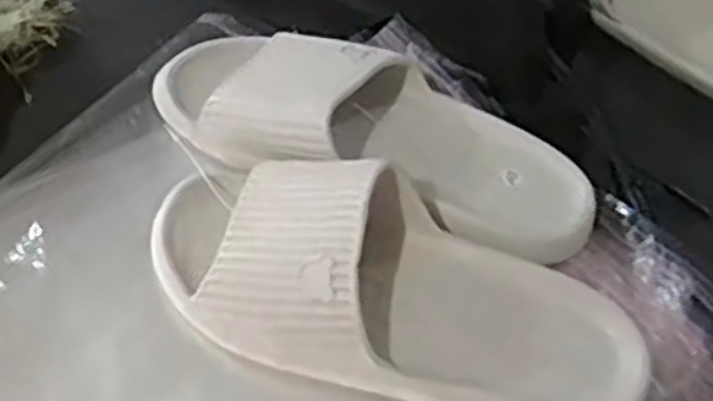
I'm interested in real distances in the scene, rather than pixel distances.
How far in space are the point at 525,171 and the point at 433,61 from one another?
0.117 metres

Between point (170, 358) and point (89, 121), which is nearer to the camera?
point (170, 358)

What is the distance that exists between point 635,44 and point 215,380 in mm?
403

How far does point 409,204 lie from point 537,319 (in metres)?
0.093

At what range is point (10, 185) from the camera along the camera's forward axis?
0.512m

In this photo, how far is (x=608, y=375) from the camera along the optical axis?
0.456 m

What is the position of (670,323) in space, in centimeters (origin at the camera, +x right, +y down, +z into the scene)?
(17.6, 6.9, 49.9)

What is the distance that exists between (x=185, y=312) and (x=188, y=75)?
0.171 meters

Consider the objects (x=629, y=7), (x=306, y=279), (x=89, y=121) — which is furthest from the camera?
(x=629, y=7)

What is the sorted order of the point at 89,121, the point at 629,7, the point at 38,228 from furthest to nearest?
1. the point at 629,7
2. the point at 89,121
3. the point at 38,228

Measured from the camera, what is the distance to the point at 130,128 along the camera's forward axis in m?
0.547

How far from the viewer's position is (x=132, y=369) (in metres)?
0.464

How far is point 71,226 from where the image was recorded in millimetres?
502

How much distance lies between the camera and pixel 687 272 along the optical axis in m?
0.509

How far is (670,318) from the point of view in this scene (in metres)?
0.501

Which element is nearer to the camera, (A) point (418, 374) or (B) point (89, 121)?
(A) point (418, 374)

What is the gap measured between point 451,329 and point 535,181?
0.132m

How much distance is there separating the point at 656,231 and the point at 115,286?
12.62 inches

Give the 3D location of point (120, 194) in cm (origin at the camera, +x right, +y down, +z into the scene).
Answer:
(-14.5, -0.3, 51.9)

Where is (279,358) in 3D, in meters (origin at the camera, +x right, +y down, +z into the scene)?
(-0.042, 0.085, 0.461)

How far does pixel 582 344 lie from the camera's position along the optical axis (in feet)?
1.514

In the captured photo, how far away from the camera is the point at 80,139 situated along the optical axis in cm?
53.6

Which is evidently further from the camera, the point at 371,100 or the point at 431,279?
the point at 371,100
